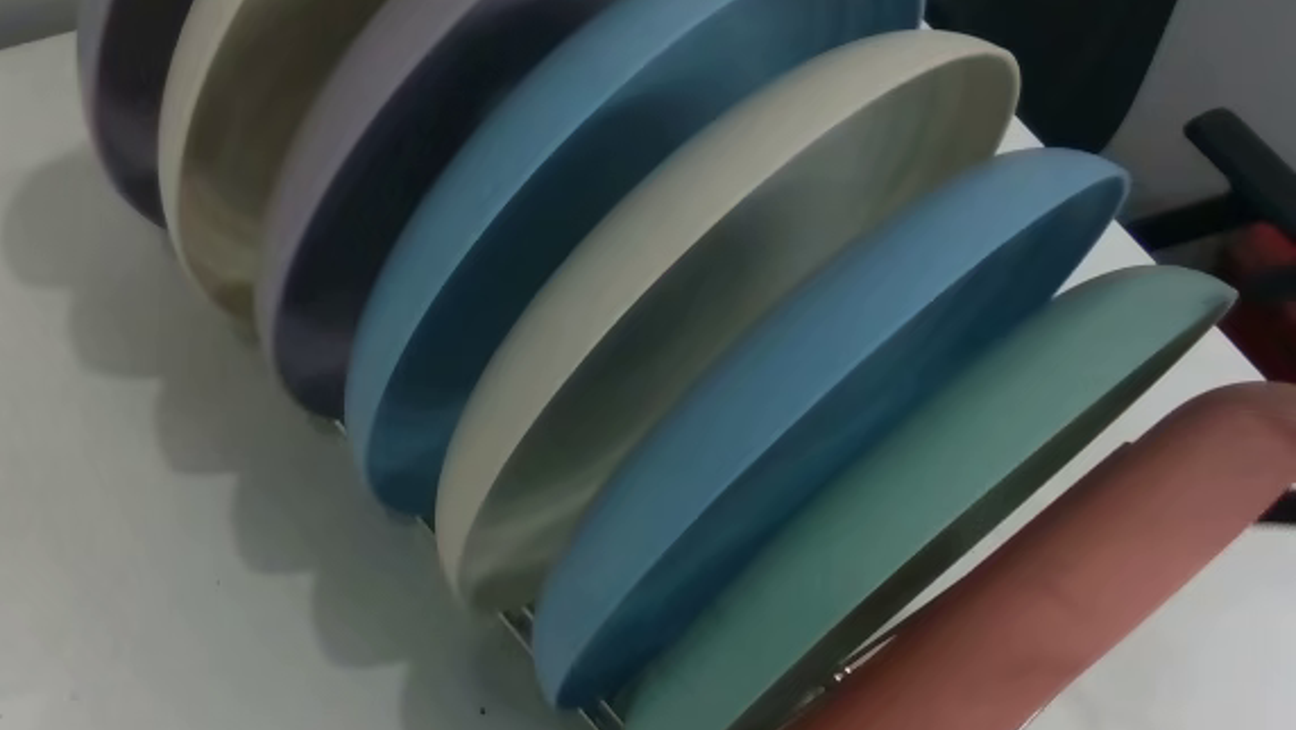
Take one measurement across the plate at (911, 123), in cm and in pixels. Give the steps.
Actual size ~ 16.4 cm
Edge pixels: (438, 536), (955, 34)
Size in the image = sqrt((955 - 438)**2 + (536 - 34)**2) = 721 px
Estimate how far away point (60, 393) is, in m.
0.40
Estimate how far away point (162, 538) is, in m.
0.39
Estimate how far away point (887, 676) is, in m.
0.29
